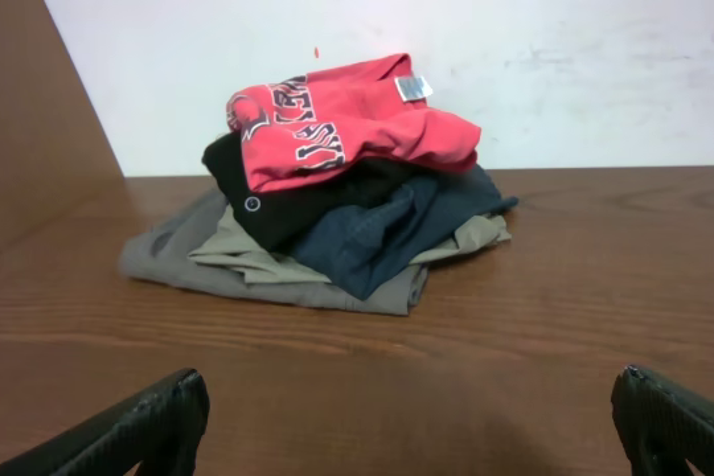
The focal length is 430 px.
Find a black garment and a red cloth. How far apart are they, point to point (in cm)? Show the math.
Black garment: at (278, 213), depth ≈ 35.5 cm
Red cloth: at (324, 119), depth ≈ 40.3 cm
Offset across the image ≈ 9.5 cm
Depth offset = 40.3 − 35.5 = 4.8 cm
Distance = √(offset across the image² + depth offset²) = √(9.5² + 4.8²) = 10.6 cm
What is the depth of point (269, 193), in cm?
35.6
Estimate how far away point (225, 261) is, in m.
0.37
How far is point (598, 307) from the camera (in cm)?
35.3
